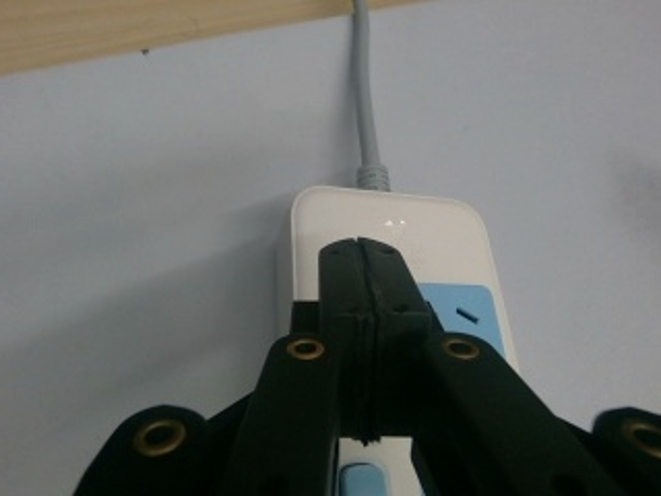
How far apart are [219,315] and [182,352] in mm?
17

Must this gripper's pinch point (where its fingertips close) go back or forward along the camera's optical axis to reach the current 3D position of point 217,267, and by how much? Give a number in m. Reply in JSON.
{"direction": "forward", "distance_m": 0.041}

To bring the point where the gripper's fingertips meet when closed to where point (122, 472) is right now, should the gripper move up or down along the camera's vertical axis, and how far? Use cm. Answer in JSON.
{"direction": "down", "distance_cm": 1.8}

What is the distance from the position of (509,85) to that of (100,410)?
0.239 meters

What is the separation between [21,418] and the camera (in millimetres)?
122

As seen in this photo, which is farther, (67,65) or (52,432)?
(67,65)

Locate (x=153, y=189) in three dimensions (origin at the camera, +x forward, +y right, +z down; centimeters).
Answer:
(16.0, -6.4, -2.1)

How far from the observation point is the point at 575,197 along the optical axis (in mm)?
221

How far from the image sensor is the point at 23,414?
0.122 meters

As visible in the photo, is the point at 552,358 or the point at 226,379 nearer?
the point at 226,379

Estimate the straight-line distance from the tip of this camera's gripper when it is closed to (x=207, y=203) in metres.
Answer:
0.075

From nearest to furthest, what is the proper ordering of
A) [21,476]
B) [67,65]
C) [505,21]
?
1. [21,476]
2. [67,65]
3. [505,21]

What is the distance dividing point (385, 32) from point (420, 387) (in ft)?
0.677

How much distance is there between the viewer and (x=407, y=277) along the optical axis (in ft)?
0.299

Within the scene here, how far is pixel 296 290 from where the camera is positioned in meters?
0.121

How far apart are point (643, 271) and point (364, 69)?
0.161 m

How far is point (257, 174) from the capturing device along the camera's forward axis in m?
0.174

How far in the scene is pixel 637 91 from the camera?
273 mm

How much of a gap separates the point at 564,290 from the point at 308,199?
12.5 centimetres

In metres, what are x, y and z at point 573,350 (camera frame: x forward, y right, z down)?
(0.184, 0.098, 0.041)

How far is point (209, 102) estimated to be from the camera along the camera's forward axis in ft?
0.597

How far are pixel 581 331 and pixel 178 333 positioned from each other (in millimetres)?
160

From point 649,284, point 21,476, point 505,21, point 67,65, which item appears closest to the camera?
point 21,476

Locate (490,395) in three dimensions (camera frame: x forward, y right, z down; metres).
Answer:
(0.063, 0.022, 0.021)

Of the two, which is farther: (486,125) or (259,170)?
(486,125)

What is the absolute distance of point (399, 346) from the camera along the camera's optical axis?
79mm

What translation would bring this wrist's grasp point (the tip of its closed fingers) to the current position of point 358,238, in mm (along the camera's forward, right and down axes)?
(23, 3, -10)
